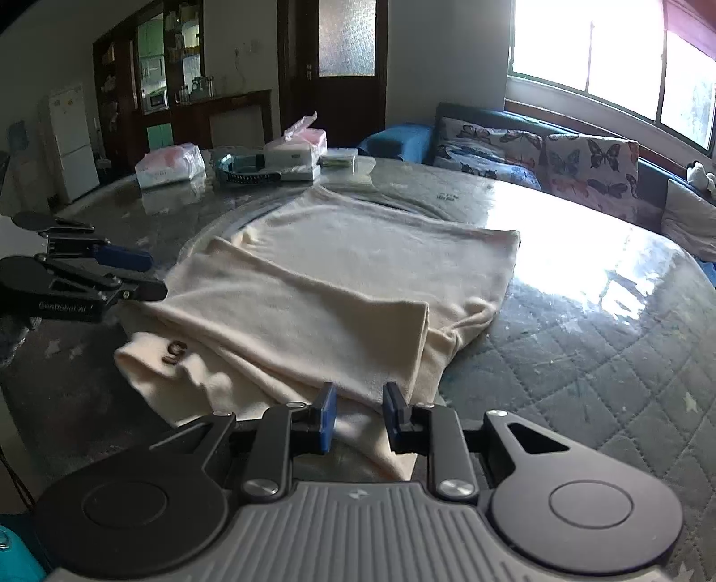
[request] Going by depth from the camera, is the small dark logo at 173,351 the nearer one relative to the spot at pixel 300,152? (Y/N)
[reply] Y.
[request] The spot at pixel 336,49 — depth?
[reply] 207.6 cm.
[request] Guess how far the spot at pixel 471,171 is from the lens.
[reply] 156.7 cm.
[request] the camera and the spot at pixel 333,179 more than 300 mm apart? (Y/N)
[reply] Y.
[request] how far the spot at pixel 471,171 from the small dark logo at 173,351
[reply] 171.7 cm.
